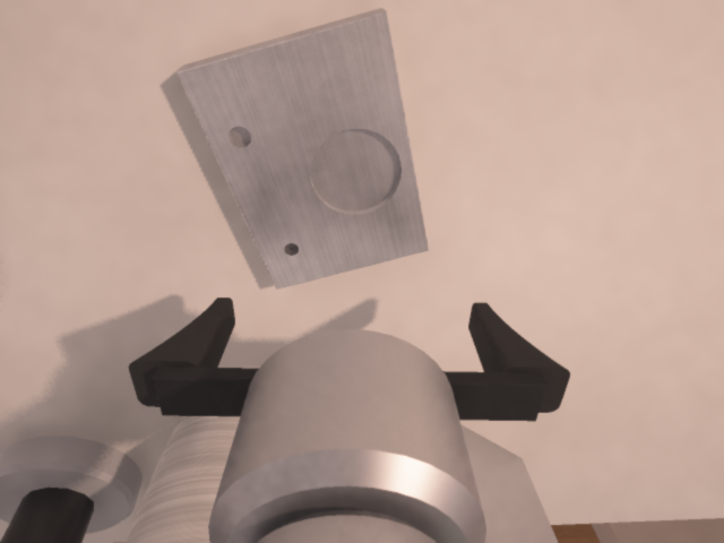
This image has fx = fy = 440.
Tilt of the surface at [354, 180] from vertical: 90°
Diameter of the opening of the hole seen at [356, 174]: 4 cm
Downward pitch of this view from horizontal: 54°
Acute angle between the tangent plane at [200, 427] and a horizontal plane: 81°
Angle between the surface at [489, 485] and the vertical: 0°
